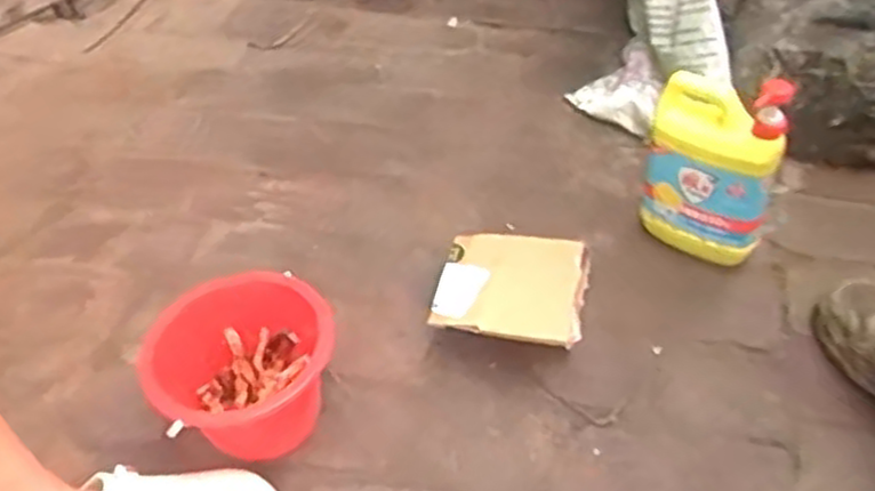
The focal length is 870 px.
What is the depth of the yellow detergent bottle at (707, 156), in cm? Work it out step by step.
Edges: (729, 88), (702, 259)
True span ≈ 20.3 cm
Span in pixels = √((729 − 702)² + (259 − 88)²) = 173 px
Distance from the camera = focal length × true span / span in pixels = 870 × 20.3 / 173 = 102.1 cm
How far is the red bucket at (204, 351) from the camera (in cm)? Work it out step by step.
Edges: (135, 360), (330, 360)
True span ≈ 20.3 cm
Span in pixels = 330 − 135 = 195 px
Distance from the camera = focal length × true span / span in pixels = 870 × 20.3 / 195 = 90.6 cm
